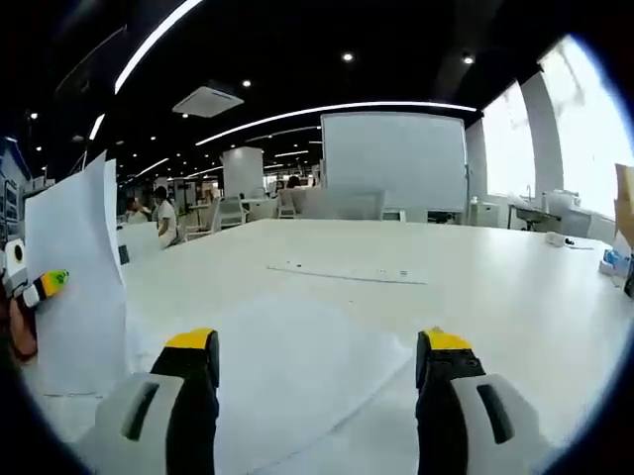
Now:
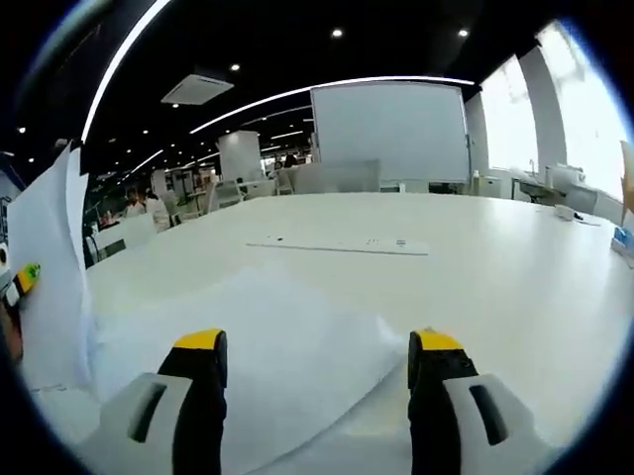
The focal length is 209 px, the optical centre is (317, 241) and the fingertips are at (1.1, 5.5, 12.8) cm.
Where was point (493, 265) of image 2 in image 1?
[490, 291]
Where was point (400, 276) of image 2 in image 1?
[405, 301]
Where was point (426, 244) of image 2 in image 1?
[427, 273]
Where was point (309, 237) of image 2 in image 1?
[321, 265]
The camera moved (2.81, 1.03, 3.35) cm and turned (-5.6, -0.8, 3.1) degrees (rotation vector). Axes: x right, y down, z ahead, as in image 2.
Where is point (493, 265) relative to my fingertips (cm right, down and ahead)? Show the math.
Same point in image 1: (490, 291)
Lens distortion: too large to triangulate
Depth by eye: about 19.7 cm
Right of the camera: about 22.8 cm
Down from the camera: about 3.2 cm
Offset = (right, down, depth) - fingertips = (22.8, 3.2, 19.7) - (1.1, 5.5, 12.8) = (21.7, -2.3, 6.9) cm
Between the fingers? no
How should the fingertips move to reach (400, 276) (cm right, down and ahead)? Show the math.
Same point in image 1: (405, 301)
Lens distortion: small
With the camera's turn undone = (405, 301) rotated by (5.6, 0.8, -3.1) degrees = (409, 275)
Parallax in x = 409 - 400 = 9 px, too small to triangulate
Depth by eye: about 21.6 cm
Right of the camera: about 9.2 cm
Down from the camera: about 3.9 cm
Offset = (right, down, depth) - fingertips = (9.2, 3.9, 21.6) - (1.1, 5.5, 12.8) = (8.1, -1.6, 8.8) cm
Between the fingers? no
